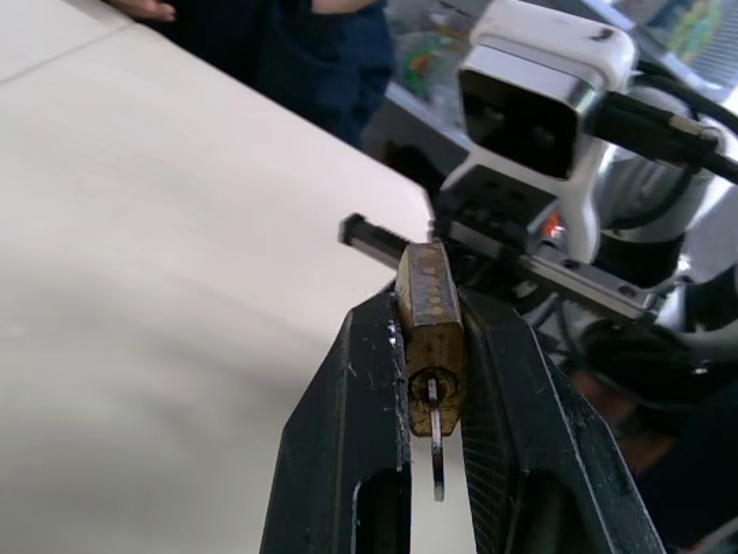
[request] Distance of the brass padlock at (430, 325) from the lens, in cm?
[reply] The camera is 8.3 centimetres from the brass padlock at (430, 325).
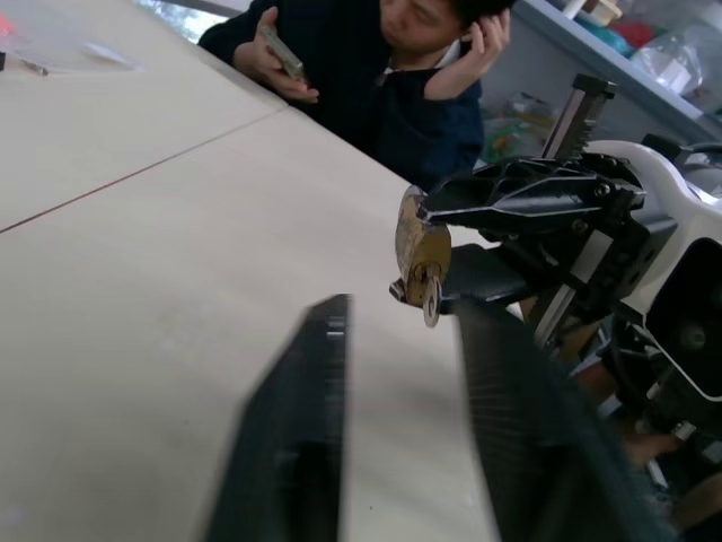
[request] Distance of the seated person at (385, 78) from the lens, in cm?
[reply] The camera is 65.0 centimetres from the seated person at (385, 78).
